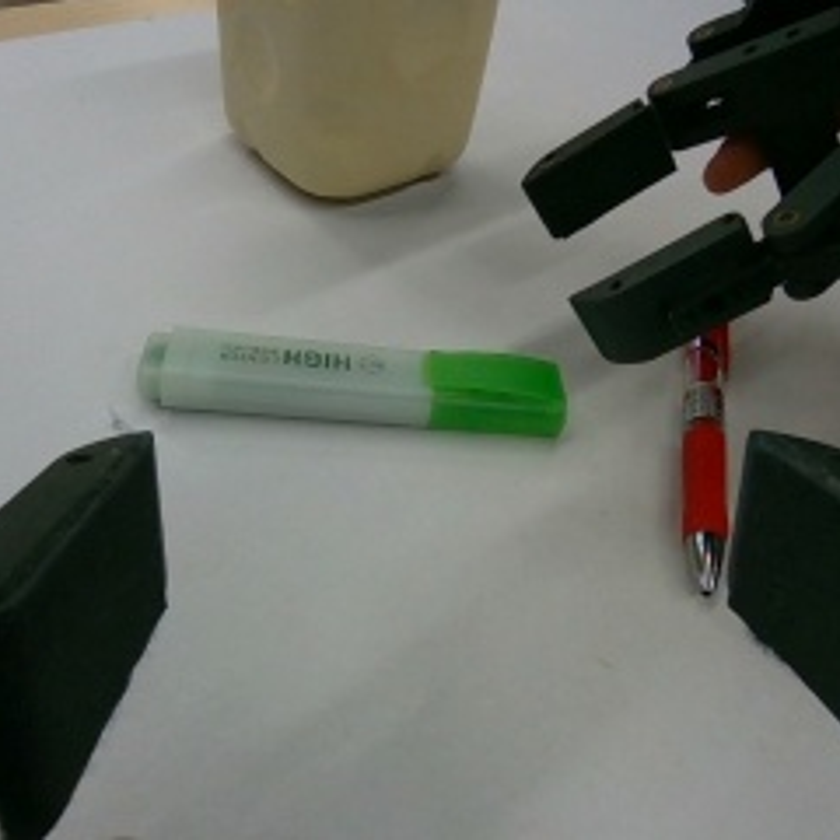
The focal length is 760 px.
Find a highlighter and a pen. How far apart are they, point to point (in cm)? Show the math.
Highlighter: pixel (211, 372), depth ≈ 21.0 cm
Pen: pixel (701, 544), depth ≈ 19.4 cm
Gap in the image plane ≈ 13.6 cm
Depth gap = 21.0 − 19.4 = 1.6 cm
Distance = √(gap in the image plane² + depth gap²) = √(13.6² + 1.6²) = 13.7 cm
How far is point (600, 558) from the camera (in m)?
0.198
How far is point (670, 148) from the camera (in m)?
0.222
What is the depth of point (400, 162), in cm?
29.1
